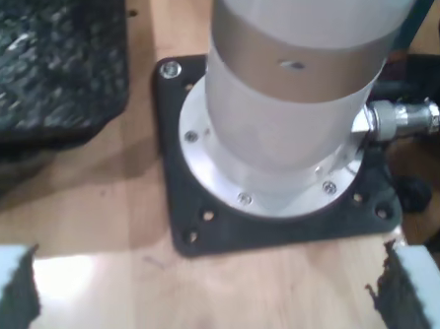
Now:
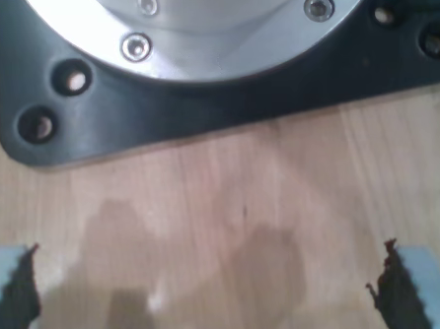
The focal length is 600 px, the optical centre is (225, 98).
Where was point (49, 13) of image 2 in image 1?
[204, 180]
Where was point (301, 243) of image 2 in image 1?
[320, 306]
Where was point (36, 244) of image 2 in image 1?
[186, 296]
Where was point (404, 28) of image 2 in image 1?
[368, 203]
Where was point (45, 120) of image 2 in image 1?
[193, 233]
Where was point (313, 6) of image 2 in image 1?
[326, 187]
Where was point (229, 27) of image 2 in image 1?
[288, 193]
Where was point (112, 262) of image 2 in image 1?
[224, 309]
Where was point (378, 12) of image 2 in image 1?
[355, 195]
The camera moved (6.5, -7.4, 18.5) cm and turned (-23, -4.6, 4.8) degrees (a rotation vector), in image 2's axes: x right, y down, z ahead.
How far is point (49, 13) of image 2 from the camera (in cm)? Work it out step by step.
Match in image 1: (204, 180)
Lens distortion: small
With the camera's turn undone = (204, 180) rotated by (23, 4.6, -4.8) degrees = (250, -66)
Disparity in x = 250 - 49 = 201 px
Pixels from centre = 250 - 225 = 25 px
Depth = (focal length * move right - pixels from centre * move ahead) / disparity = (600 * 6.5 - 25 * 18.5) / 201 = (3900 - 462.5) / 201 = 3437.5 / 201 = 17.1 cm
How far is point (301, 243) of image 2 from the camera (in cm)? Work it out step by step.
Match in image 1: (320, 306)
Lens distortion: small
With the camera's turn undone = (320, 306) rotated by (23, 4.6, -4.8) degrees = (371, 48)
Disparity in y = 48 - 243 = -195 px
Pixels from centre = 48 - 98 = -50 px
Depth = (focal length * move down - pixels from centre * move ahead) / disparity = (600 * (-7.4) - (-50) * 18.5) / (-195) = (-4440 - (-925)) / (-195) = -3515 / (-195) = 18.0 cm
